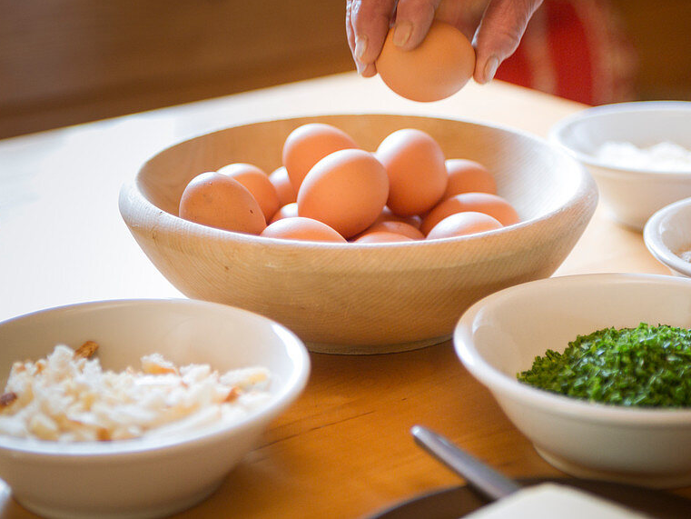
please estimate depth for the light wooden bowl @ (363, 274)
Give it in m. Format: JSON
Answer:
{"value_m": 0.748}
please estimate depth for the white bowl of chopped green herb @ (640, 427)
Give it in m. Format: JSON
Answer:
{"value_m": 0.663}
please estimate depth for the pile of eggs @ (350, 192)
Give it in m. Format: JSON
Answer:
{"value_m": 0.838}
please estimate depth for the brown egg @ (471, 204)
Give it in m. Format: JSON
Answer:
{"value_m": 0.870}
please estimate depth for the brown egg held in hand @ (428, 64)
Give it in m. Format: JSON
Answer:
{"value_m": 0.885}
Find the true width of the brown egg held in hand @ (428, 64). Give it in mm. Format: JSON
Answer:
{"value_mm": 44}
